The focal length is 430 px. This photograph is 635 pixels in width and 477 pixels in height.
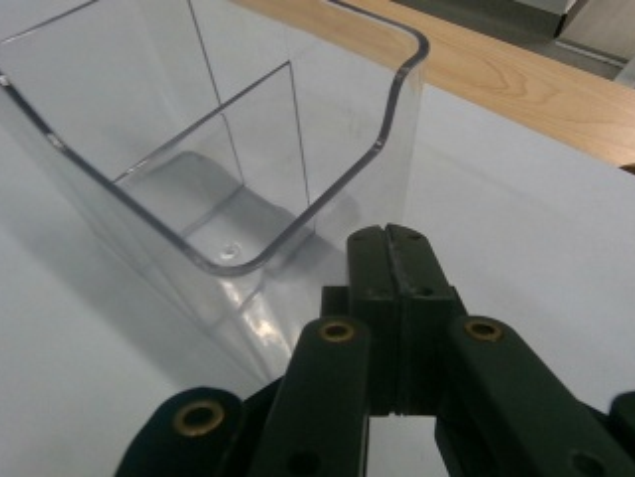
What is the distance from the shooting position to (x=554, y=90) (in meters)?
0.26

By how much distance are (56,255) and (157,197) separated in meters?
0.05

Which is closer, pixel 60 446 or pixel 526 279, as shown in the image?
pixel 60 446

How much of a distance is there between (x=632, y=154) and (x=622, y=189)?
0.188 feet

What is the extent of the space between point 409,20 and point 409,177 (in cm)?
17.8

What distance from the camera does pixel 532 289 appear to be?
161 millimetres

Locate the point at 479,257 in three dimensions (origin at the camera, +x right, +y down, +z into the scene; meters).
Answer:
(0.066, 0.008, 0.171)

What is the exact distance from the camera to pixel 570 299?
15.7 cm

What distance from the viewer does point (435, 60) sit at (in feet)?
0.93

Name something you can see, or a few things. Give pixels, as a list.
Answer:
- box (223, 150)

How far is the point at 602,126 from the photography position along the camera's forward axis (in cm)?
23.8

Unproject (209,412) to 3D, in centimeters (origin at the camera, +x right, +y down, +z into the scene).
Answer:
(-1.4, 2.3, 5.9)

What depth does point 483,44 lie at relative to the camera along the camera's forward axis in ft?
0.95

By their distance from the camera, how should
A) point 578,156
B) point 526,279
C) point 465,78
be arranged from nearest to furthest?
point 526,279, point 578,156, point 465,78

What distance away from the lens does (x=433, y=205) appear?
18.7 centimetres

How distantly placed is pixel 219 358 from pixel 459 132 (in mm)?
154

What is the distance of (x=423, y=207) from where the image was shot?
187mm

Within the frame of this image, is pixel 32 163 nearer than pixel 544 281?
No
